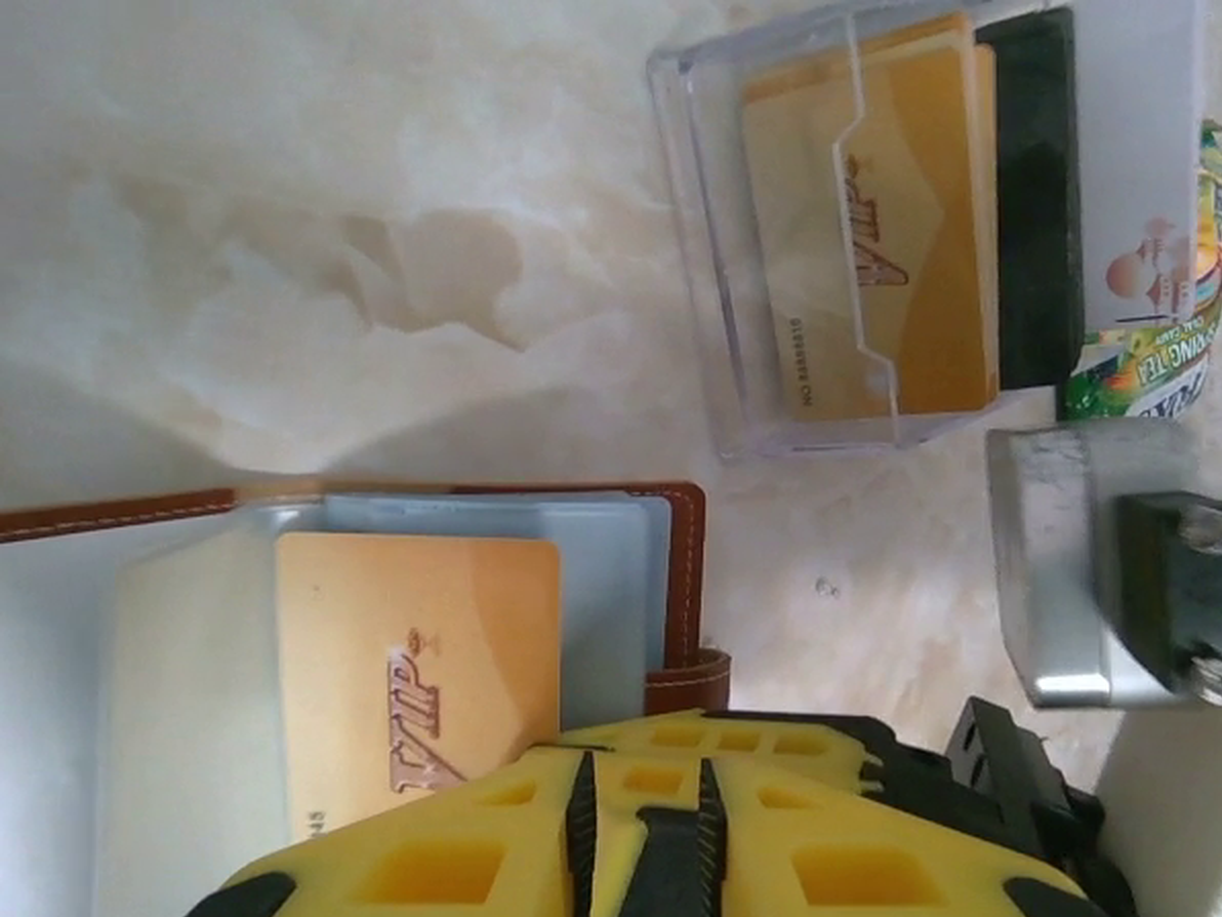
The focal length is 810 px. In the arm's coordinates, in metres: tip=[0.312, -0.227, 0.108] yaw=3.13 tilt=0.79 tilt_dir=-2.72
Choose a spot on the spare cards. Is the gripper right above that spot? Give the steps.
Spare cards: pixel (872, 228)
Spot straight below the gripper: (372, 635)
Error right in the image ≈ 0.124 m
Error up in the image ≈ 0.085 m
Image right, in the arm's axes = (cos(yaw), sin(yaw)) = (cos(3.13), sin(3.13)) = (-1.000, 0.012)
Image up, in the arm's axes = (-sin(yaw), cos(yaw)) = (-0.012, -1.000)
Move = error right × image right + error up × image up = 0.124 × (-1.000, 0.012) + 0.085 × (-0.012, -1.000) = (-0.125, -0.084) m
Goal = tip + move = (0.312, -0.227) + (-0.125, -0.084) = (0.187, -0.311) m
Length of the move = √((-0.125)² + (-0.084)²) = 0.151 m
Lined up (within 0.02 m)? 0.151 ≥ 0.02, so no
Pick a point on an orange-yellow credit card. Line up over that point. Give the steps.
Orange-yellow credit card: pixel (421, 657)
Spot straight below the gripper: (372, 635)
Error right in the image ≈ 0.007 m
Error up in the image ≈ -0.005 m
Image right, in the arm's axes = (cos(yaw), sin(yaw)) = (cos(3.13), sin(3.13)) = (-1.000, 0.012)
Image up, in the arm's axes = (-sin(yaw), cos(yaw)) = (-0.012, -1.000)
Move = error right × image right + error up × image up = 0.007 × (-1.000, 0.012) + (-0.005) × (-0.012, -1.000) = (-0.007, 0.005) m
Goal = tip + move = (0.312, -0.227) + (-0.007, 0.005) = (0.305, -0.222) m
Length of the move = √((-0.007)² + 0.005²) = 0.009 m
Already lined up (within 0.02 m)? 0.009 < 0.02, so yes
